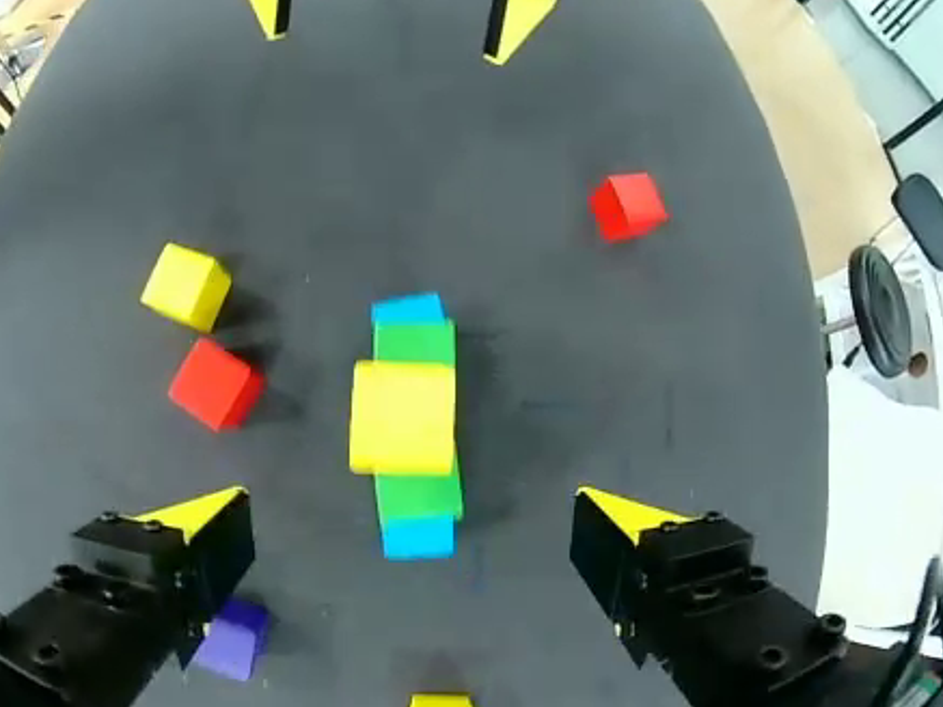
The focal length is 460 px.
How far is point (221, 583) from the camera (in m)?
0.081
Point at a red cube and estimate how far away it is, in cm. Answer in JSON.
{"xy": [214, 389], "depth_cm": 18.3}
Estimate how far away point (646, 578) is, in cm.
6.5
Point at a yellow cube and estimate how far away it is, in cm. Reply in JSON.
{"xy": [186, 287], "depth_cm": 19.1}
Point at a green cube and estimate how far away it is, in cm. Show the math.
Position in the image: (398, 341)
Opposite edges: (374, 341), (454, 341)
Apparent size = 454 - 374 = 80 px
Actual size ≈ 2.9 cm
Depth = focal length · actual size / apparent size = 460 · 2.9 / 80 = 16.7 cm
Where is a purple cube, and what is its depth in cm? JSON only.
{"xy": [234, 641], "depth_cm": 15.6}
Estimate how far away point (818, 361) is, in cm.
26.5
